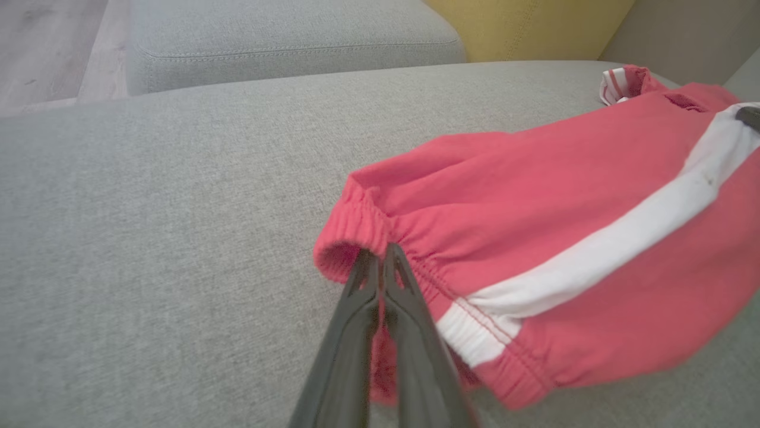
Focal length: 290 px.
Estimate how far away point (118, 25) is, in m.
1.110
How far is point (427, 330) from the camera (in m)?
0.070
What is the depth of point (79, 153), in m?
0.178
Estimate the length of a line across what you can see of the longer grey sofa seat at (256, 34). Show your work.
Real span ≈ 50.5 cm
Endpoints: (128, 47), (440, 17)
Span in the image = √((440 − 128)² + (47 − 17)²) = 313 px
